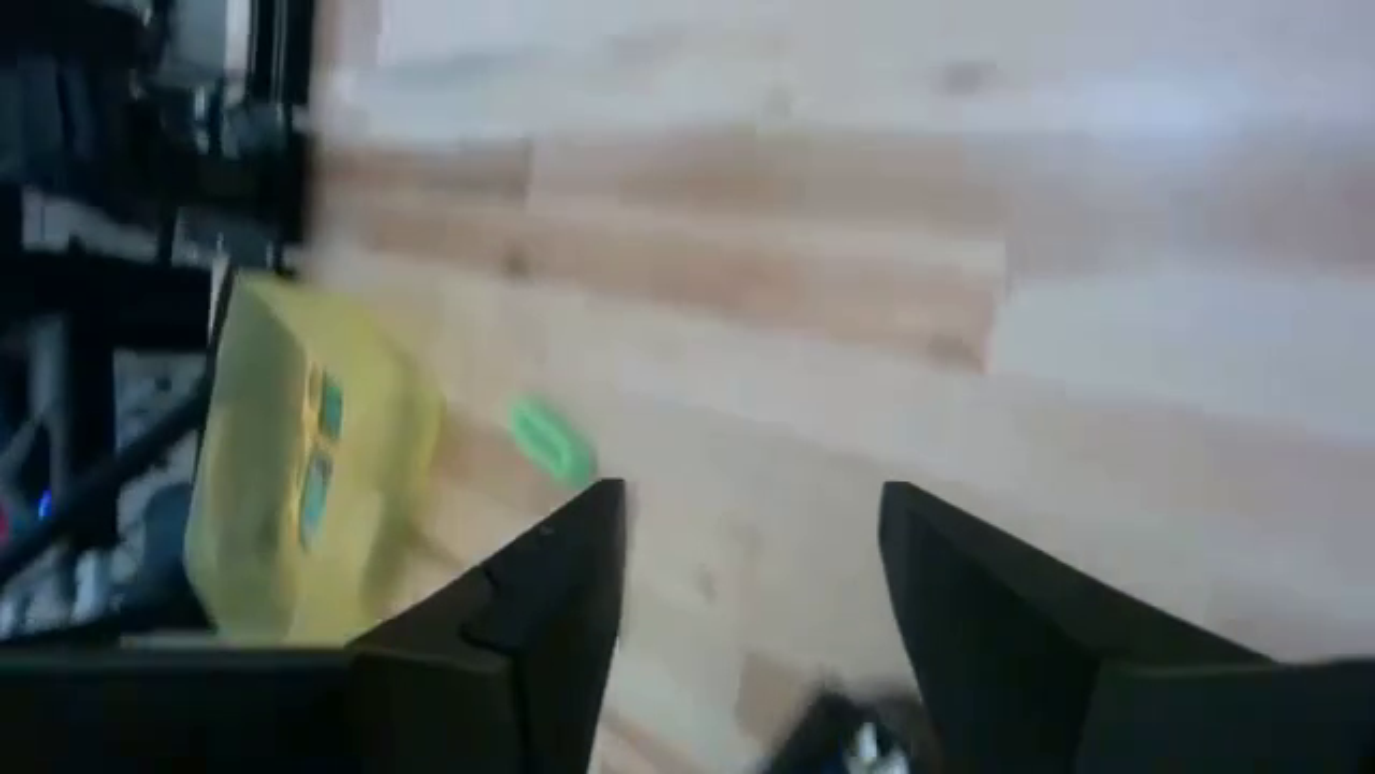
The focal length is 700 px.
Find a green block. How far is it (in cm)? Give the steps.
Position in the image: (551, 443)
Opposite edges: (533, 462), (571, 424)
Size in pixels = sqrt((571 - 533)^2 + (462 - 424)^2) = 54 px
True size ≈ 2.9 cm
Distance = focal length * true size / size in pixels = 700 * 2.9 / 54 = 37.6 cm
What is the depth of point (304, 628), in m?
0.447
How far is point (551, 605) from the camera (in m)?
0.069
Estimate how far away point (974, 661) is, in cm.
7.6
